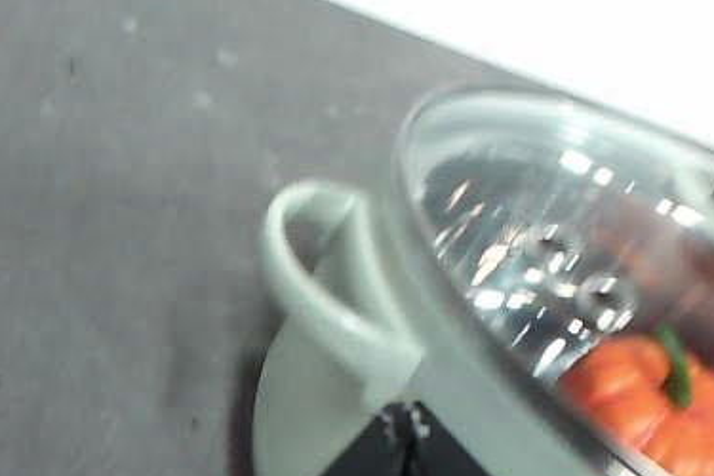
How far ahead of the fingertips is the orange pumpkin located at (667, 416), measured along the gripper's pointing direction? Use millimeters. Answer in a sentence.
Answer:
Depth-wise, along the approach, the orange pumpkin located at (667, 416) lies in front of the fingers by 145 millimeters.
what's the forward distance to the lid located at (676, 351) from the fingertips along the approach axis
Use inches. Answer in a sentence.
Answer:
The approach-axis offset between the TCP and the lid located at (676, 351) is 6 inches.
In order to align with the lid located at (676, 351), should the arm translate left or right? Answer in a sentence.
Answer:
For alignment with the lid located at (676, 351), the direction of travel is right.
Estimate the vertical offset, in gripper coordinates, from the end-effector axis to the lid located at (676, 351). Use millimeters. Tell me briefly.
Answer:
You'd move 69 millimeters down.
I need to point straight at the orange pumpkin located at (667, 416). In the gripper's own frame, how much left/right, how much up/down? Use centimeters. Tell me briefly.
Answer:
Move the gripper 9 centimeters right and 8 centimeters down.
